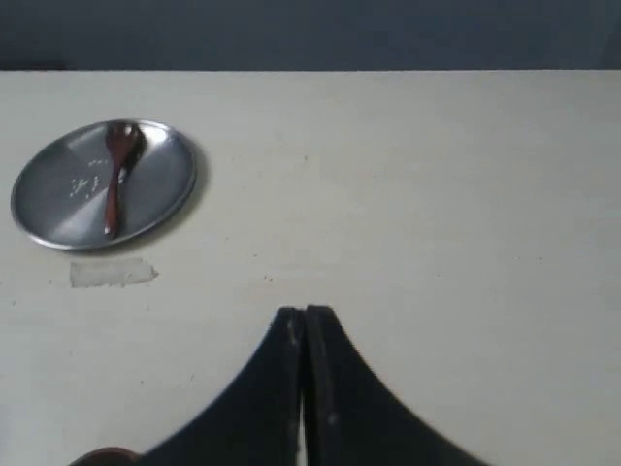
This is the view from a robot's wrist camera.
Give the 3D distance separating pixel (71, 413) and the spoon near (116, 176). I need it in centimetres. Tell me briefly.
25.8 cm or so.
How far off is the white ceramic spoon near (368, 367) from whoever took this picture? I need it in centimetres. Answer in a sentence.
The camera can't see the white ceramic spoon from here.
